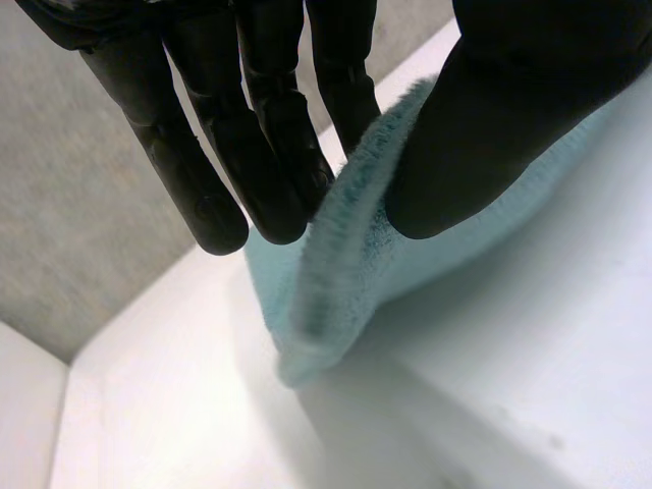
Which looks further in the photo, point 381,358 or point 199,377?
point 199,377

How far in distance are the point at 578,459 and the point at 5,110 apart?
2.255 ft

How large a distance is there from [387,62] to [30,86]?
584mm

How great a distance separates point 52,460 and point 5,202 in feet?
1.138

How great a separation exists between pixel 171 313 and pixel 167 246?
165 mm

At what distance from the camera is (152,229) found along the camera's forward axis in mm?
638

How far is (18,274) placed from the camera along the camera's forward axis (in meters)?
0.567

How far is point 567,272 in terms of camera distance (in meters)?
0.217

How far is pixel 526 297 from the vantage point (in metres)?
0.220

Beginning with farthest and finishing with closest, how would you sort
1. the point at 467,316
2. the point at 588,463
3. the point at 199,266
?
the point at 199,266, the point at 467,316, the point at 588,463

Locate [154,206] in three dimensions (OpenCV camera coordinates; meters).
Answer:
(-0.273, -0.066, 0.631)

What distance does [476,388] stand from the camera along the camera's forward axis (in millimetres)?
199

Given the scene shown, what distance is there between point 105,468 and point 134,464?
0.045m

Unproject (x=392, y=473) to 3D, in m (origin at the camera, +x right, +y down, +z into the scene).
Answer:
(0.032, 0.110, 0.193)

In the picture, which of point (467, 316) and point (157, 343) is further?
point (157, 343)

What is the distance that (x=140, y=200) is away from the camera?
2.033ft

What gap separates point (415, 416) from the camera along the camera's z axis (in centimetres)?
20.8

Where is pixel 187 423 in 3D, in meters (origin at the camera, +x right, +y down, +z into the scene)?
(-0.115, 0.145, 0.328)

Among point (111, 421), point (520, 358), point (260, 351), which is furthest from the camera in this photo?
point (111, 421)

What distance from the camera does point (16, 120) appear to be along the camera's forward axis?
0.527 meters

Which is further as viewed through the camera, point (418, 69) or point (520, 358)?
point (418, 69)

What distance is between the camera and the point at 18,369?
49.8 centimetres

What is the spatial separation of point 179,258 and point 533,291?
57.1 centimetres
